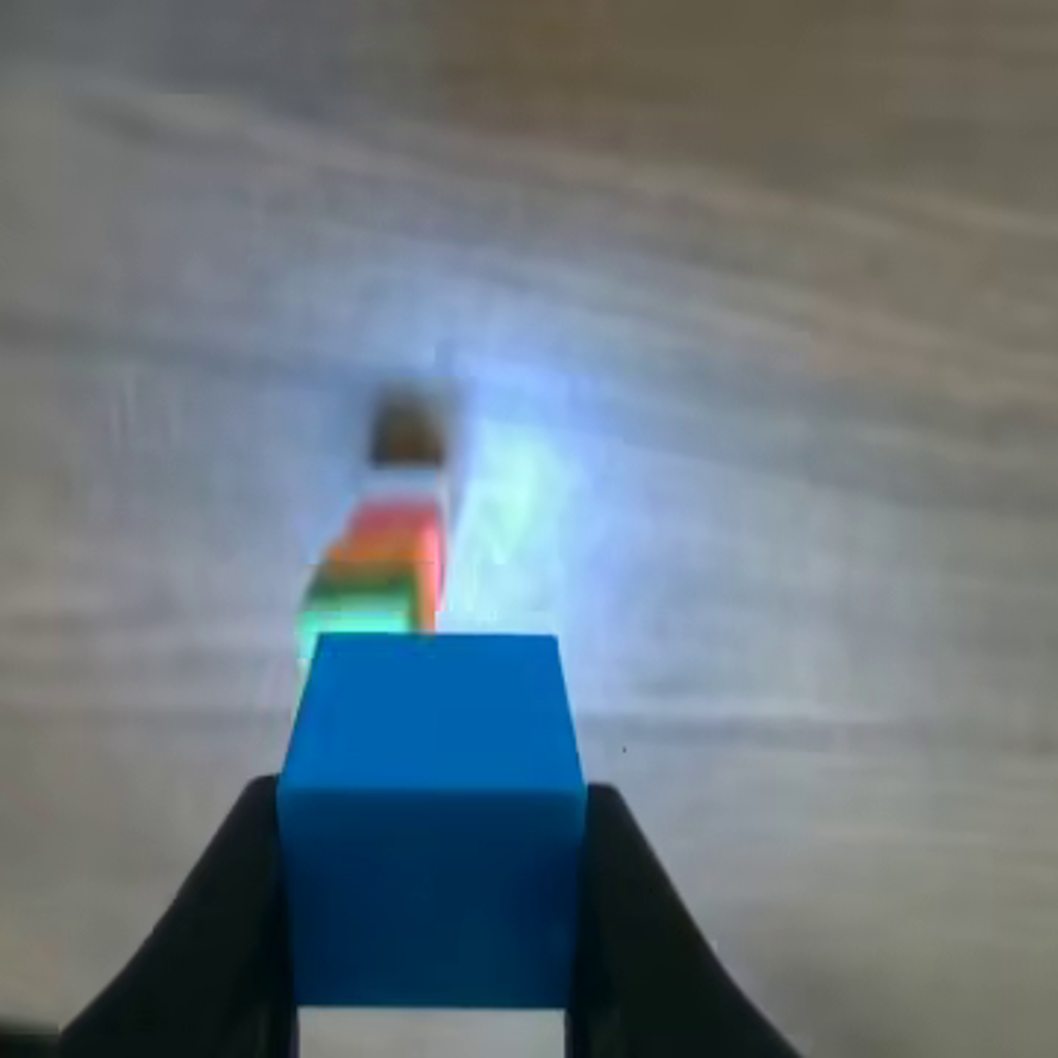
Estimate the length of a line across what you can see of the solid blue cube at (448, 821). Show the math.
Real size ~ 2.5 cm
Endpoints: (280, 821), (583, 821)
Apparent size = 583 - 280 = 303 px
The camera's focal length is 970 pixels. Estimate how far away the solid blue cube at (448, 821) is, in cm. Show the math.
Depth = focal length * real size / apparent size = 970 * 2.5 / 303 = 8.0 cm
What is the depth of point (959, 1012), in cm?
34.7
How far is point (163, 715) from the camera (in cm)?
33.6
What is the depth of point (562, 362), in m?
0.29
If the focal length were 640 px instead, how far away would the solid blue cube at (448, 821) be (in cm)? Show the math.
Depth = focal length * real size / apparent size = 640 * 2.5 / 303 = 5.3 cm
